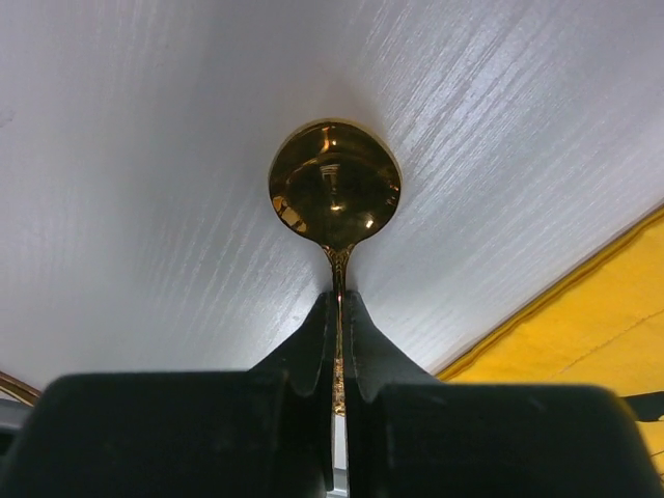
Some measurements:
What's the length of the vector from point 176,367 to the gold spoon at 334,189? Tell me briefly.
Between point 176,367 and the gold spoon at 334,189, the distance is 117 millimetres.

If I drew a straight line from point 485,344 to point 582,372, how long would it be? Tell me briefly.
The direct distance between point 485,344 and point 582,372 works out to 50 millimetres.

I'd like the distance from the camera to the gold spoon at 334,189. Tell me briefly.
The z-distance from the camera to the gold spoon at 334,189 is 106 millimetres.

